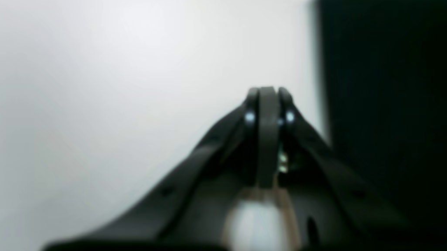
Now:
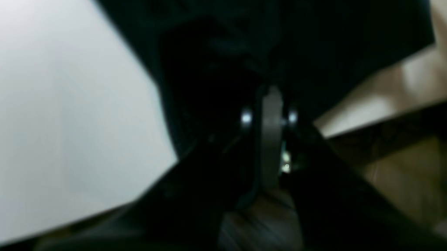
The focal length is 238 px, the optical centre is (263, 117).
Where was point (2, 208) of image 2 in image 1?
out of view
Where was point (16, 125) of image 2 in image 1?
out of view
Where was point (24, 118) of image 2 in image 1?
out of view
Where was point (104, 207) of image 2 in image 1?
out of view
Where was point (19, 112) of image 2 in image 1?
out of view
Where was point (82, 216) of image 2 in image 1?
out of view
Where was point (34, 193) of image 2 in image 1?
out of view
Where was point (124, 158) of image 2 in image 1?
out of view
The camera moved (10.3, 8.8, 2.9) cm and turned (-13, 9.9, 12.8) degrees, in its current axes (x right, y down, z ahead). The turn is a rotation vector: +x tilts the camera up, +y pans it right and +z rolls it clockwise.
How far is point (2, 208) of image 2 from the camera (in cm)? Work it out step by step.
Same point in image 1: out of view, so can't triangulate
Estimated depth ≈ 12.1 cm
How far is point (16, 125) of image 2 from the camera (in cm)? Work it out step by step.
Same point in image 1: out of view, so can't triangulate
Estimated depth ≈ 12.2 cm
